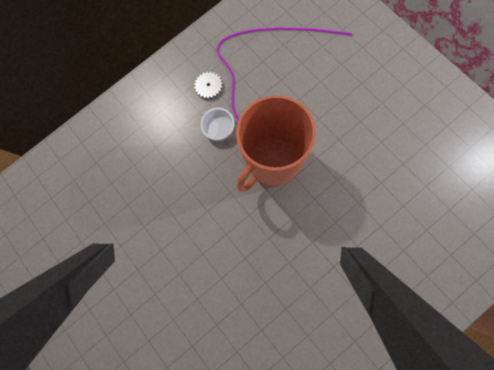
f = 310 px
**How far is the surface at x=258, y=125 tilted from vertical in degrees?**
Approx. 2 deg

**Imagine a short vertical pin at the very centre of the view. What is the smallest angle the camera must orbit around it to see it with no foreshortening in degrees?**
Approx. 78 deg

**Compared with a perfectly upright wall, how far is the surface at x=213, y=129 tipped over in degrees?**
Approx. 90 deg

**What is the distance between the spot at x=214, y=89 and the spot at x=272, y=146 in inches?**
Approx. 6 inches

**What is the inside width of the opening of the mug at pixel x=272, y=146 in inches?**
Approx. 4 inches

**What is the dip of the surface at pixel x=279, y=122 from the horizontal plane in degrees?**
Approx. 87 deg

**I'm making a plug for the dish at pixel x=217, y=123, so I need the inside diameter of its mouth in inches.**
Approx. 2 inches

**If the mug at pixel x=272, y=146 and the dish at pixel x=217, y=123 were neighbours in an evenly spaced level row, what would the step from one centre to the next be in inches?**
Approx. 4 inches

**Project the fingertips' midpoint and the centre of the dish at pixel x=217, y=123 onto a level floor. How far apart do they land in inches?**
Approx. 8 inches

